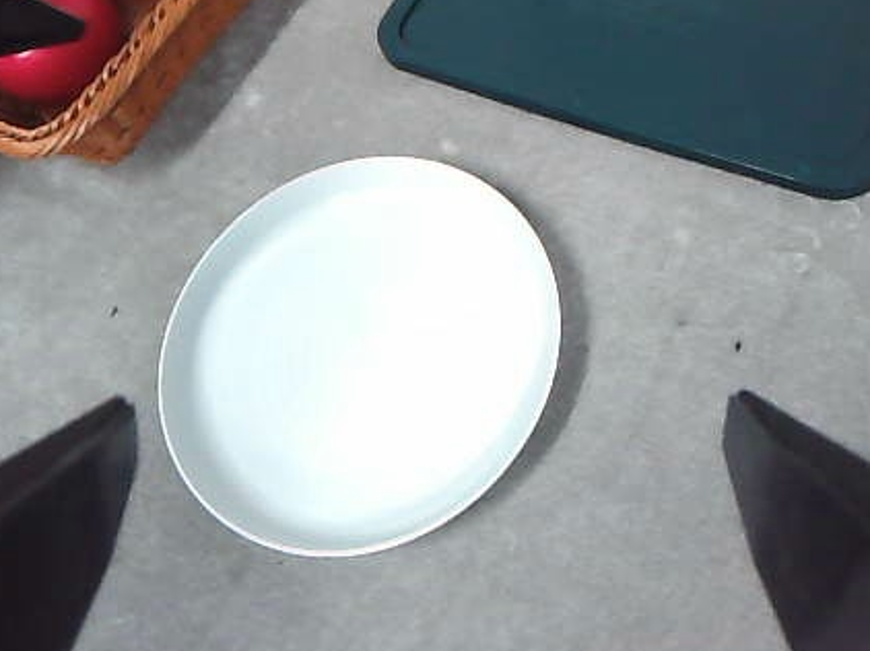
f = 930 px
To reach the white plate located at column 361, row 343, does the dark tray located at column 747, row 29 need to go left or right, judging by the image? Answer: left
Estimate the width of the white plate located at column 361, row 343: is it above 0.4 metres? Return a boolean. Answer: false
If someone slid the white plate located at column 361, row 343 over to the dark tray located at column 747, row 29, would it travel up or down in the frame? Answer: up
